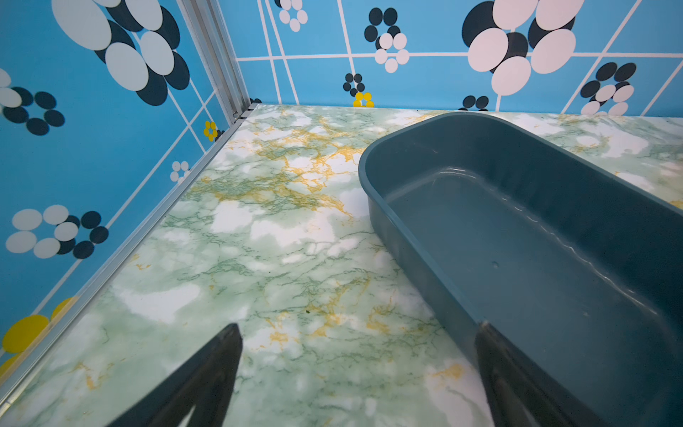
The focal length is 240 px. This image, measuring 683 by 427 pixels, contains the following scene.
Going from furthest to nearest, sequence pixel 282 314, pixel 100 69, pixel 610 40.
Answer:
pixel 610 40, pixel 100 69, pixel 282 314

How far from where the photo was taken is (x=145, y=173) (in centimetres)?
30.7

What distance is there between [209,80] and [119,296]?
1.072 ft

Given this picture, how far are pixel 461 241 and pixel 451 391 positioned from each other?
10.9 centimetres

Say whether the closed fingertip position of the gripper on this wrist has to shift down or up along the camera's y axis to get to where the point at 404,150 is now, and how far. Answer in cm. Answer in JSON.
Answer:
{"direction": "up", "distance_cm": 9.6}

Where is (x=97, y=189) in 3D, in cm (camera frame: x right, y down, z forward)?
(-28.1, -1.0, 26.0)

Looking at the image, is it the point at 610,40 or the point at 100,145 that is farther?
the point at 610,40

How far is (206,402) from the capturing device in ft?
0.258

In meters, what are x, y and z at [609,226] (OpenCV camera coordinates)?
(0.201, 0.021, 0.189)

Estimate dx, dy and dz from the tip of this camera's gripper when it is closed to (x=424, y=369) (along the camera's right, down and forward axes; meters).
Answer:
(0.047, 0.055, 0.064)

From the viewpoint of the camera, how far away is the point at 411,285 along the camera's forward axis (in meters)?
0.196

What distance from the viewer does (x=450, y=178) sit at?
10.64 inches

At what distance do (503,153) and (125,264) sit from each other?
1.221 feet

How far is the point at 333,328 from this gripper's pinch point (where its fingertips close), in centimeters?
9.2

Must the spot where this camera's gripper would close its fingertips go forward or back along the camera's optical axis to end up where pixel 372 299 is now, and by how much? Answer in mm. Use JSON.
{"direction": "forward", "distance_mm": 95}

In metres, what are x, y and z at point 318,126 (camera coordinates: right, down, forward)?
(-0.057, -0.106, 0.371)

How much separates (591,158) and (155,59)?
0.565 metres

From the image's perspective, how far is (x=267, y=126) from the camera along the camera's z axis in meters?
0.378

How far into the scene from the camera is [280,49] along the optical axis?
38.9cm

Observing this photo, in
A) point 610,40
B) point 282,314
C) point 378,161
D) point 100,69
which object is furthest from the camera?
point 610,40

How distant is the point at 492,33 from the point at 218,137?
462mm

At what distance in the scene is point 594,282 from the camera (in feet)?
0.616

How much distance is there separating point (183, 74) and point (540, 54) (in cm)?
52.9

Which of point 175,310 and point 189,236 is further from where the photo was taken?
point 189,236

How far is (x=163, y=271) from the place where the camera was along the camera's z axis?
21.2 cm

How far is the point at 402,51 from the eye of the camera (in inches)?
14.63

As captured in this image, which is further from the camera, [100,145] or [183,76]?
[183,76]
